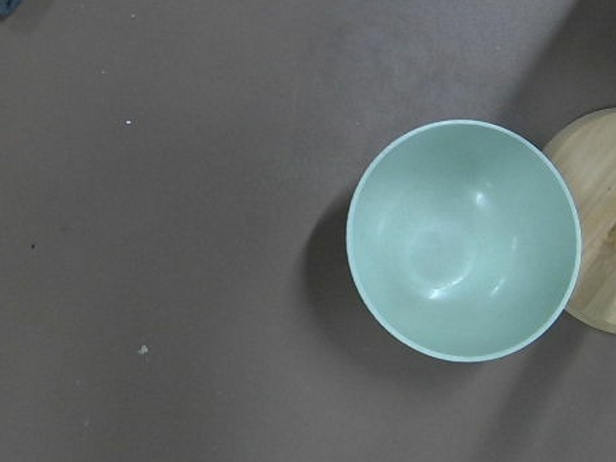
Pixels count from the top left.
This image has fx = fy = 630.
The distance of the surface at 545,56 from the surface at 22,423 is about 40.0cm.
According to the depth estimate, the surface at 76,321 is 37.3cm from the camera.
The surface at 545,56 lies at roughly 42.0cm from the camera.
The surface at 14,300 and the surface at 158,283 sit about 8.2cm from each other.
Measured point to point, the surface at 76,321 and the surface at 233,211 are 11.2cm apart.
